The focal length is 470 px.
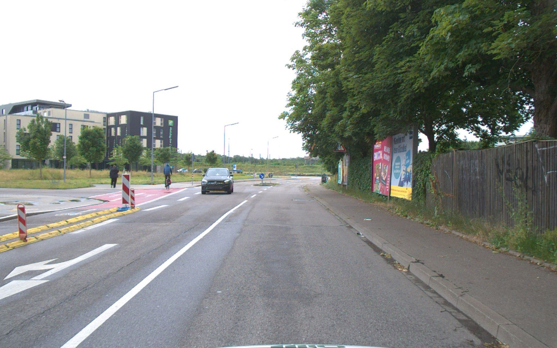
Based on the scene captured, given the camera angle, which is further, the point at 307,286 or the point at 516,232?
the point at 516,232

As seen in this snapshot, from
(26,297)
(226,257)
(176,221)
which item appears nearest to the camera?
(26,297)

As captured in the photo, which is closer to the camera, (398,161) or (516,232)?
(516,232)

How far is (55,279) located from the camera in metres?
6.46

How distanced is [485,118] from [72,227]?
13.6 m

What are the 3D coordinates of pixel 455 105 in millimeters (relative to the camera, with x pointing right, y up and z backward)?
(6338, 2293, -17181)

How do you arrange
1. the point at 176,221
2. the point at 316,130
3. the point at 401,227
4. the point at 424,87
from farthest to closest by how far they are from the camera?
1. the point at 316,130
2. the point at 176,221
3. the point at 401,227
4. the point at 424,87

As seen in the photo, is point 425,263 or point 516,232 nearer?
point 425,263

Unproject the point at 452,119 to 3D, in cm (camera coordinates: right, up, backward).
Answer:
(691, 203, -1905)

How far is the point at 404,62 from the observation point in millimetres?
11916

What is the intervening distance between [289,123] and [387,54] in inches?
687

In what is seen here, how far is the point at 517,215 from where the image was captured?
8.32 metres

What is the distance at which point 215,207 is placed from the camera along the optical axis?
703 inches

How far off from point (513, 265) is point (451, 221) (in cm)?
399

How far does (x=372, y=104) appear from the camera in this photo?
14122 mm

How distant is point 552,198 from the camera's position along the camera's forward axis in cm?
848

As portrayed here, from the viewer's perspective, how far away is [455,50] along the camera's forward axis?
9.05 meters

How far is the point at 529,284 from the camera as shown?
19.6 ft

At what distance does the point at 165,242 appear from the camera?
9.55 m

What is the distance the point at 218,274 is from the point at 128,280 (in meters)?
1.23

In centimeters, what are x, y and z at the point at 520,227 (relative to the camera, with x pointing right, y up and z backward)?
(431, -97, -851)

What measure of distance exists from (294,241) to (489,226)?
13.2ft

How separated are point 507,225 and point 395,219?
174 inches
